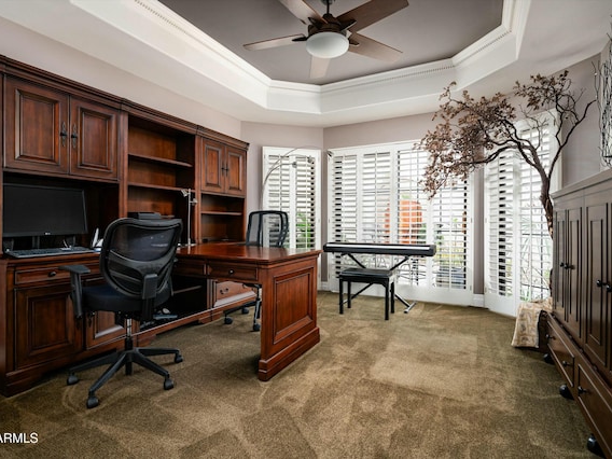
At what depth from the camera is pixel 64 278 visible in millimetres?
2448

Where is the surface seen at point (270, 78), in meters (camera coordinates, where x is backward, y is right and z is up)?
(-4.67, -0.49, 2.11)

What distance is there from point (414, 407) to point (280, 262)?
1275 mm

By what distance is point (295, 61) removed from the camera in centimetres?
416

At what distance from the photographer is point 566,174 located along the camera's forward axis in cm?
348

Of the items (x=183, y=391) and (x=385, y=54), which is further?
(x=385, y=54)

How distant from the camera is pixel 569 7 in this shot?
8.05 feet

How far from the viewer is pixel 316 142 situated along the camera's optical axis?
5613mm

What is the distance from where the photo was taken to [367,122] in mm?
5277

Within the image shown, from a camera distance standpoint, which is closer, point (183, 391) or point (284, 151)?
point (183, 391)

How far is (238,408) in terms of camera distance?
2000mm

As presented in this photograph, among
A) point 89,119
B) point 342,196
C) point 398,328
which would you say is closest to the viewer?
point 89,119

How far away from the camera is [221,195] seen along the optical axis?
445 cm

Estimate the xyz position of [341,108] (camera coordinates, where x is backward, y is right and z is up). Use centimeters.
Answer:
(-481, 50, 174)

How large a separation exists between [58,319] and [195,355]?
40.7 inches

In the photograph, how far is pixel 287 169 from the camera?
17.6 ft

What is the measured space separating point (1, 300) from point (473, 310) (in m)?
4.71

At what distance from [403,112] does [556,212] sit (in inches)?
114

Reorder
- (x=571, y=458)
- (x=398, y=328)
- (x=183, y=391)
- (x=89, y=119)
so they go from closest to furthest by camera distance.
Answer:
(x=571, y=458) < (x=183, y=391) < (x=89, y=119) < (x=398, y=328)

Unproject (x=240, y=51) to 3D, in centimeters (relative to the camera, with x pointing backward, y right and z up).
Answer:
(-393, -76, 209)

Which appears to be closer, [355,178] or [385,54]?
[385,54]

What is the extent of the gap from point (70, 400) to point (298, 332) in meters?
1.59

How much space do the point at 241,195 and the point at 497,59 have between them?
3412 millimetres
